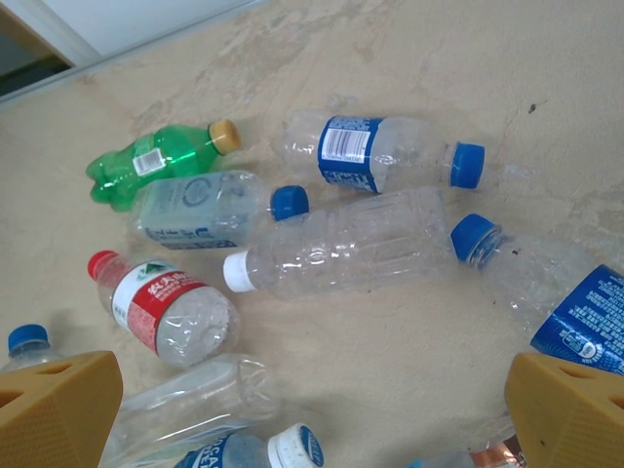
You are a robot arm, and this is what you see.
Estimate depth: pixel [120, 75]. I need it in cm. Reply in plain English. Answer: The camera is 55.9cm from pixel [120, 75].
Checking: how far is pixel [381, 331] from pixel [161, 179] (cm)? Reply in plain English. Answer: Just about 23.2cm.
how far away is the red-labelled bottle at [156, 297] from the camera in this shot
I need it in cm. Reply in plain English. Answer: I'd estimate 27.2cm.
Tell me if pixel [453, 348] is farther away than pixel [23, 35]. (Y/N) Answer: N.
Quick one: pixel [381, 331] nearer the lens than pixel [161, 179]? (Y/N) Answer: Y.
